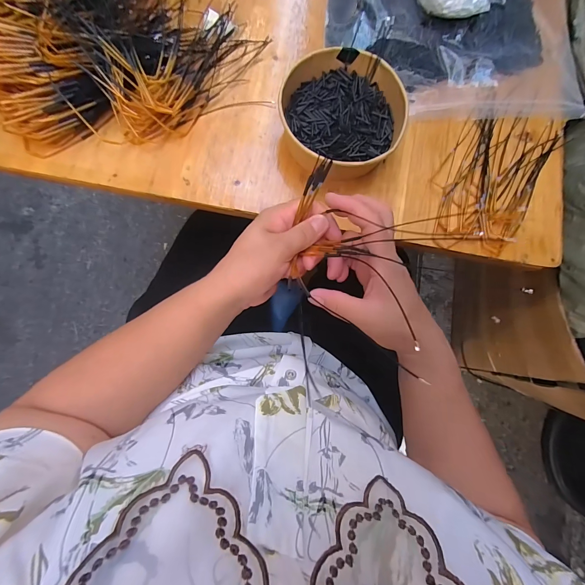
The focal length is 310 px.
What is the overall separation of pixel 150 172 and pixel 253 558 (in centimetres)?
37.2

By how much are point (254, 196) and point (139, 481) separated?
29.3 centimetres

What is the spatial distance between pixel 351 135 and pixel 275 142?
9.2cm

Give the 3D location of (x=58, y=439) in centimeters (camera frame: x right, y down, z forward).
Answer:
(-17.4, 10.9, 22.6)

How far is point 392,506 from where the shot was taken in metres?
0.176

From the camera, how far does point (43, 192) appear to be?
1039 millimetres

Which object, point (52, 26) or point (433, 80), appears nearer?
point (52, 26)

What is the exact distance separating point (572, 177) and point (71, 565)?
2.305ft

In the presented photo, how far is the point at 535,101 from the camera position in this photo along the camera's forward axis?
0.410 m

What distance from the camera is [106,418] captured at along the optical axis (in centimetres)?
26.1

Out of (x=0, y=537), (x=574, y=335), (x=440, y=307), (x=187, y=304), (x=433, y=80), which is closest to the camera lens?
(x=0, y=537)

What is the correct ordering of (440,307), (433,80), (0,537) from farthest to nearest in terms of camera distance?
(440,307) > (433,80) > (0,537)

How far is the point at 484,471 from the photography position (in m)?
0.285

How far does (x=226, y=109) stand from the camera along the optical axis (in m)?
0.378

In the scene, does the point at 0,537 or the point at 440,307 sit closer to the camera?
the point at 0,537

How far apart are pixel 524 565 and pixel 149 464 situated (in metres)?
0.209

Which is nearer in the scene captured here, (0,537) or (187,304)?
(0,537)

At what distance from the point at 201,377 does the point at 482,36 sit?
548 millimetres

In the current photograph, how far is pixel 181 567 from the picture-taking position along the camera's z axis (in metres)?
0.132

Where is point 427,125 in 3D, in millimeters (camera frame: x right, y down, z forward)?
(174, -215, 392)

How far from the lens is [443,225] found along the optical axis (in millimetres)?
364

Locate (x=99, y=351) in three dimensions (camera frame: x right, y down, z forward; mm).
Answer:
(-175, 54, 278)

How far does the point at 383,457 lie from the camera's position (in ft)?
0.689
